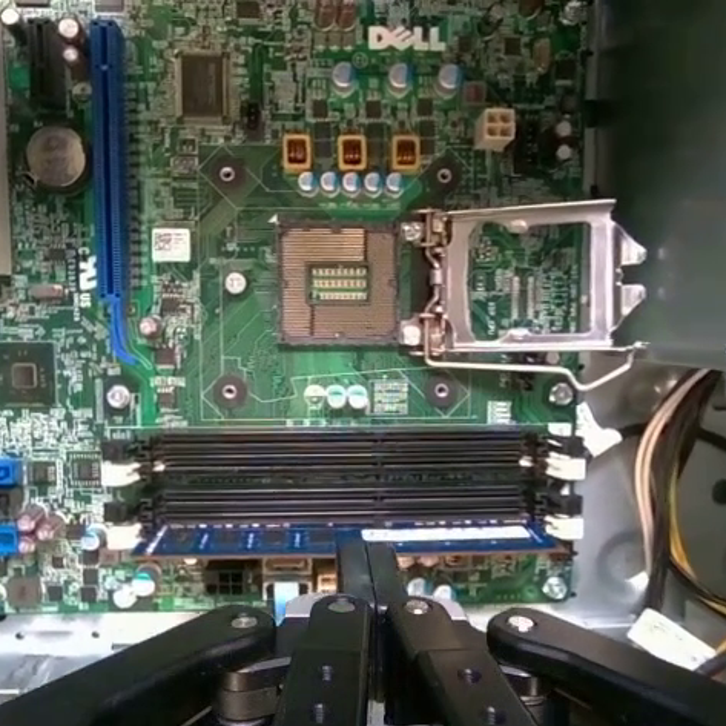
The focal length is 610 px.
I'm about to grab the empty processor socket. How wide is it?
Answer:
4.0 centimeters
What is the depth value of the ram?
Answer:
20.0 centimeters
